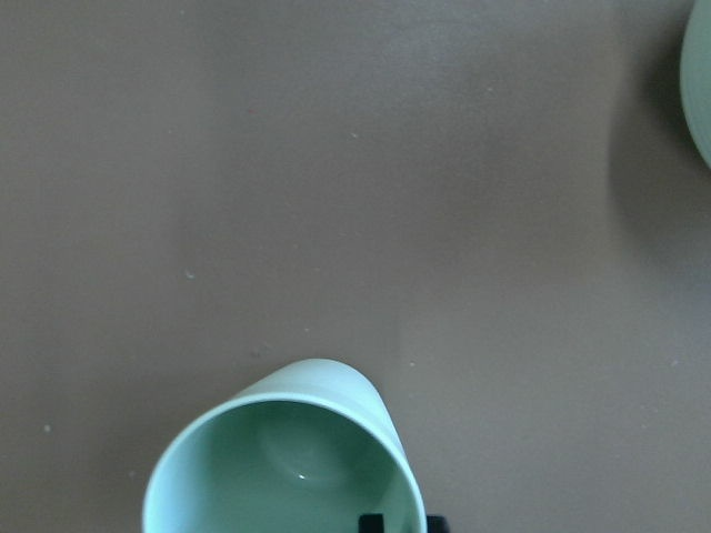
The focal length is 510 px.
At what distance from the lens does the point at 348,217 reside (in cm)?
21.7

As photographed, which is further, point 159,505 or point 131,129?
point 131,129

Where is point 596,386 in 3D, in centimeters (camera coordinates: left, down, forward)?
(-10.2, 5.2, 21.9)

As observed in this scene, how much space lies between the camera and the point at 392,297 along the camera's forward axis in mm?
219

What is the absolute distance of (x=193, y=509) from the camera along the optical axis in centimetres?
16.7

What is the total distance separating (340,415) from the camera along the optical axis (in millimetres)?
222

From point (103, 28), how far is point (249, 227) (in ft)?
0.338

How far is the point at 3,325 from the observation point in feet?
0.734

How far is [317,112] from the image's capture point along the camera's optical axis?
215mm

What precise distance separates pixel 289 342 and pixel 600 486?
148mm

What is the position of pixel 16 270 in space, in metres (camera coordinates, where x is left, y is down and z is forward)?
(0.148, 0.002, 0.222)

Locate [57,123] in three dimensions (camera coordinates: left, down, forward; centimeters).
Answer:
(12.7, -6.0, 21.8)

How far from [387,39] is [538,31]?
62mm

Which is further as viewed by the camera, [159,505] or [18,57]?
[18,57]

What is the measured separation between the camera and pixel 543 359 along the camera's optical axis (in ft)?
0.717

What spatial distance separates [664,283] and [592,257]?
32 millimetres

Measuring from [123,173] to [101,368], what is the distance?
85 mm

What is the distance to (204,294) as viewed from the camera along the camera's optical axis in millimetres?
221

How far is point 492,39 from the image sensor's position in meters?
0.212

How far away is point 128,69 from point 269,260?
0.100m
